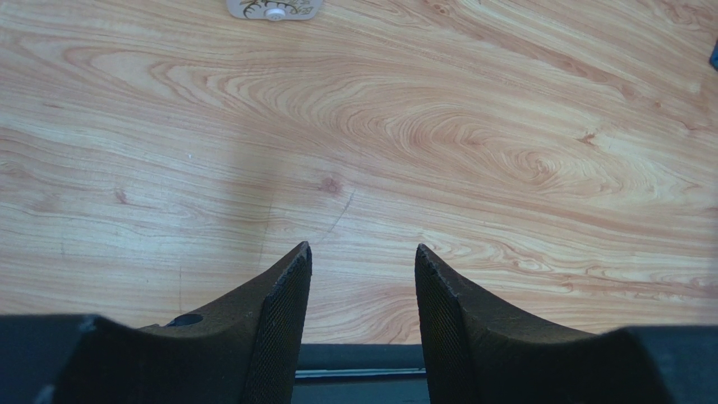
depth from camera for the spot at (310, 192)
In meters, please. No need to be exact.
0.26
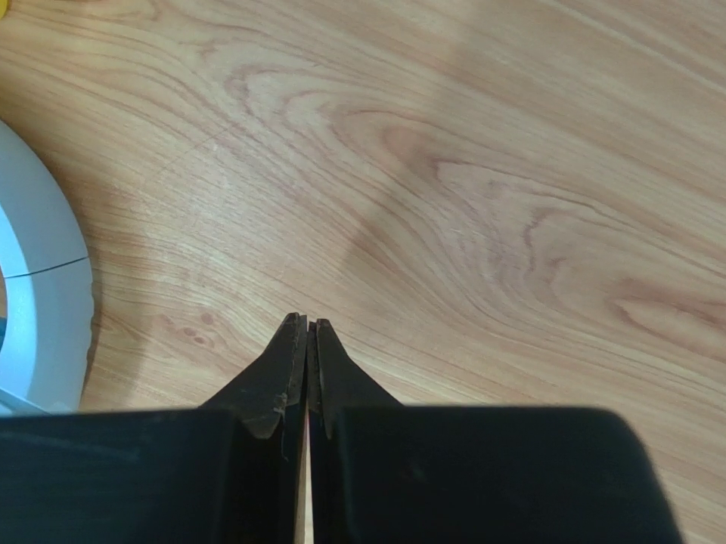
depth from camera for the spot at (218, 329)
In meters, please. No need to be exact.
0.20
